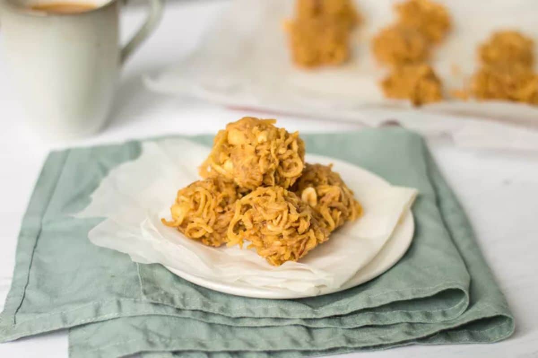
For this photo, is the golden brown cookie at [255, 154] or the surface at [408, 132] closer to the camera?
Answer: the golden brown cookie at [255, 154]
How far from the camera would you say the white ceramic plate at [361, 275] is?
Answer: 618 mm
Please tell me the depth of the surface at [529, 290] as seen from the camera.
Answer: 652 mm
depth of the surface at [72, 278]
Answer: 638 mm
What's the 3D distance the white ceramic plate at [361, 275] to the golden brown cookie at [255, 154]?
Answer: 97 mm
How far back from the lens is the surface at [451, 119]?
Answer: 826 mm
